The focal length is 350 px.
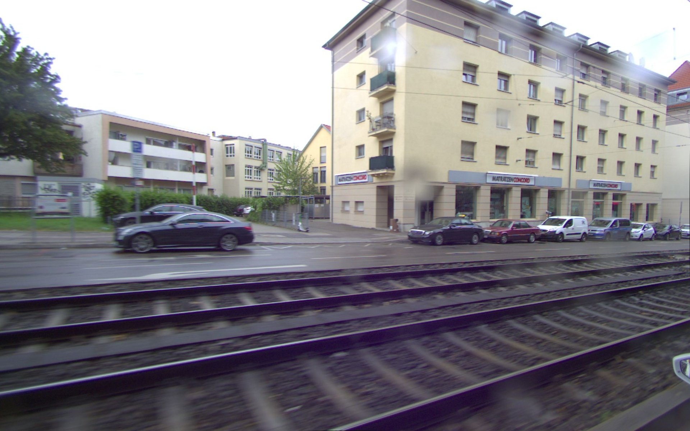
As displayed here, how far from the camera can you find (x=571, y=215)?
25140 millimetres

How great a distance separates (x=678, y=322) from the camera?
621 centimetres

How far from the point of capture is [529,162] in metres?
30.7

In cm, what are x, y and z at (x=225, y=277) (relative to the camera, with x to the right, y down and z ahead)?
(-318, 149, 922)

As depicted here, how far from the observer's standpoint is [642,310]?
6.98 m

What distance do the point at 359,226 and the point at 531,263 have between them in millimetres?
16221

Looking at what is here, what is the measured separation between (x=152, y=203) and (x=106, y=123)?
24.2 metres

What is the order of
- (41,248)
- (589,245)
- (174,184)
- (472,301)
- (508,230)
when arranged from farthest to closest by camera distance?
(174,184)
(589,245)
(508,230)
(41,248)
(472,301)

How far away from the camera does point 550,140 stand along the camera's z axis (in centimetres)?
3148

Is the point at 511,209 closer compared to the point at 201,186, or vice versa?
the point at 511,209

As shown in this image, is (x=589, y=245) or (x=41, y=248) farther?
(x=589, y=245)

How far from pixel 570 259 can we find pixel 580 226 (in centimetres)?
1460

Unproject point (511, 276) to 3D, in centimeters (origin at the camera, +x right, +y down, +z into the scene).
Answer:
(470, 162, 1017)

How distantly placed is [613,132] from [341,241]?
114 feet

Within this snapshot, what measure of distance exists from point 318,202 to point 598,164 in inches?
1168

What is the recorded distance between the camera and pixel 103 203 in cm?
1902

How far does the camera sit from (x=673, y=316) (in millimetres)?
6615

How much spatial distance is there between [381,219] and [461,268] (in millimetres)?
16245

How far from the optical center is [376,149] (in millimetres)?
26084

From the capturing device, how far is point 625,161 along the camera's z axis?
3836 cm

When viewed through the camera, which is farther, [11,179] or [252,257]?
[11,179]

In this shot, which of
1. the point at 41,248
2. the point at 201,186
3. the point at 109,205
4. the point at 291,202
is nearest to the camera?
the point at 41,248

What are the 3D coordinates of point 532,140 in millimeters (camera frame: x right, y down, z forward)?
(15805, -6373, 30236)
